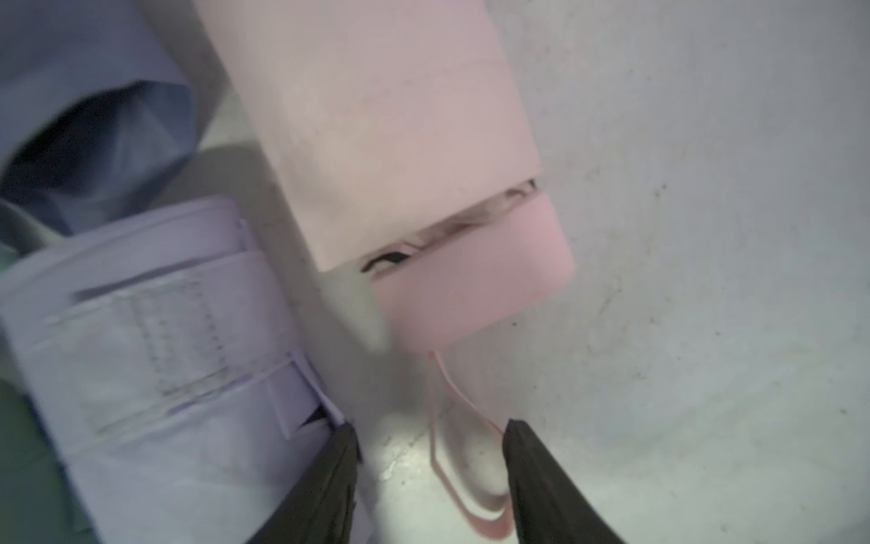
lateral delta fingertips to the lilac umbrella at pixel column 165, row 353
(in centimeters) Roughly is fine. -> left 7 cm
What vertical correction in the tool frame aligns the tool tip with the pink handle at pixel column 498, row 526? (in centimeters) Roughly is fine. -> down 4 cm
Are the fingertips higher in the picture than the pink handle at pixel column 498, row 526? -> yes
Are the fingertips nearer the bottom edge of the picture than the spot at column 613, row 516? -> no
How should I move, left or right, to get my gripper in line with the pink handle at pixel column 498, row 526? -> right
